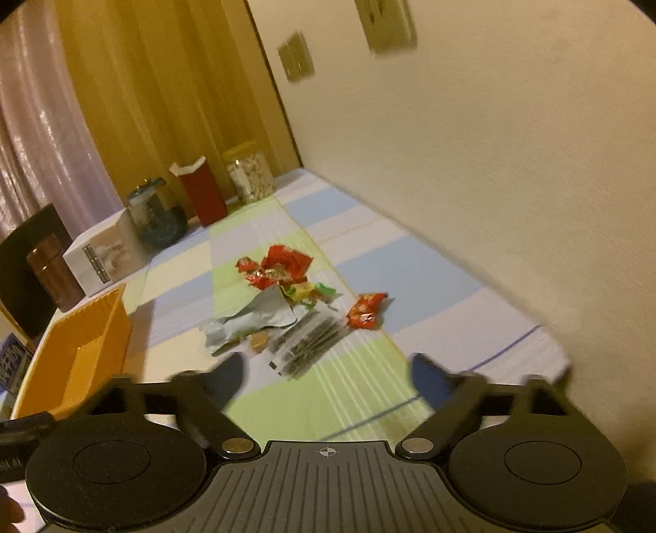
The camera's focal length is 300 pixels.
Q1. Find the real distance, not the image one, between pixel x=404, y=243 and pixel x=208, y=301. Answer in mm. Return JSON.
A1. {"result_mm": 298}

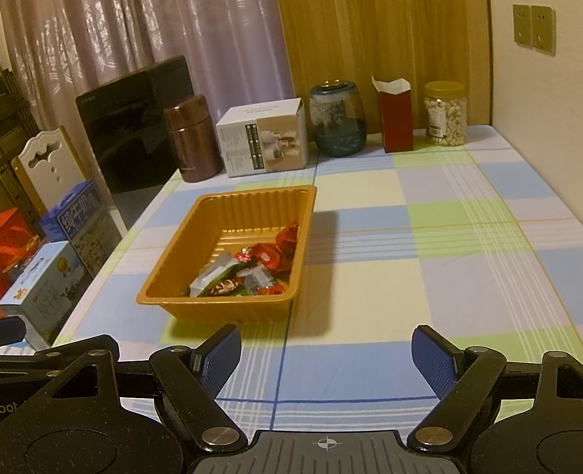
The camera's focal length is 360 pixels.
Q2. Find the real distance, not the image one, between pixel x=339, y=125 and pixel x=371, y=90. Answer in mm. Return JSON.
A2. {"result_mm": 158}

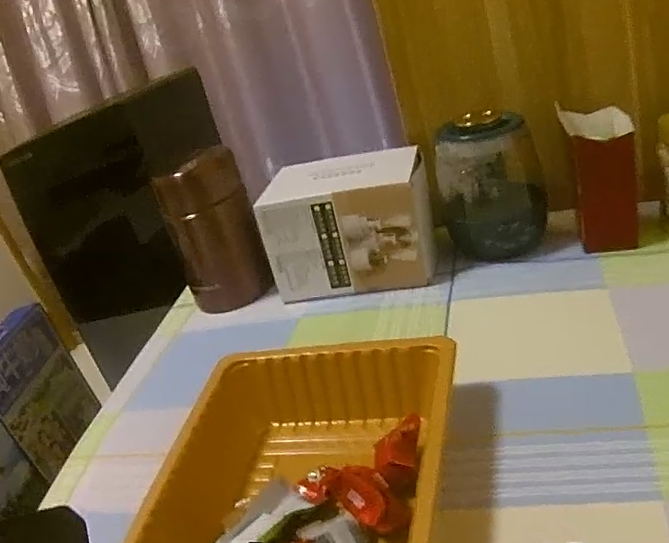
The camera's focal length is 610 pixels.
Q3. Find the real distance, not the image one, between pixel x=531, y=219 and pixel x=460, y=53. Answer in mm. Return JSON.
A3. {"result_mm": 232}

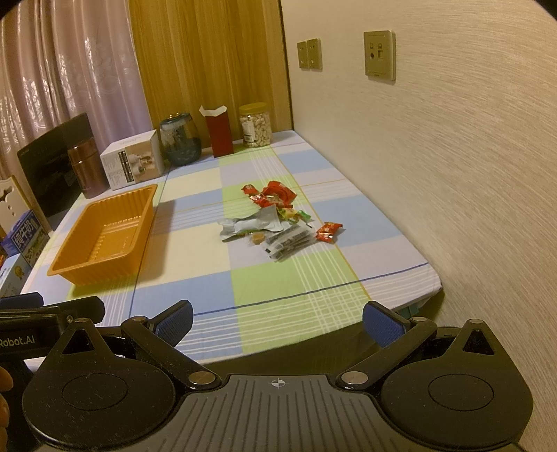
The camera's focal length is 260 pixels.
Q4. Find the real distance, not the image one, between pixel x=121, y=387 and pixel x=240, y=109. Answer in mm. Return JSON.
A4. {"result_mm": 858}

